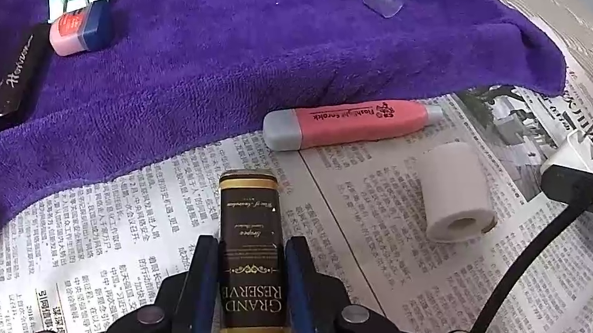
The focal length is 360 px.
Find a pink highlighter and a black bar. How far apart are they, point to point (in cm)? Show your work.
Pink highlighter: pixel (348, 123), depth ≈ 14.6 cm
Black bar: pixel (16, 70), depth ≈ 16.2 cm
Difference across the image ≈ 17.5 cm
Depth difference = 16.2 − 14.6 = 1.6 cm
Straight-line distance = √(difference across the image² + depth difference²) = √(17.5² + 1.6²) = 17.6 cm
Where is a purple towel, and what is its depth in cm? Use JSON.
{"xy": [233, 45], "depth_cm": 18.4}
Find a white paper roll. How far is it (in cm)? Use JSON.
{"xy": [456, 196], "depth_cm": 11.6}
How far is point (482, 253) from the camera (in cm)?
12.4
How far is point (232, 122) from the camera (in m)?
0.143
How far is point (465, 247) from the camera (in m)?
0.126
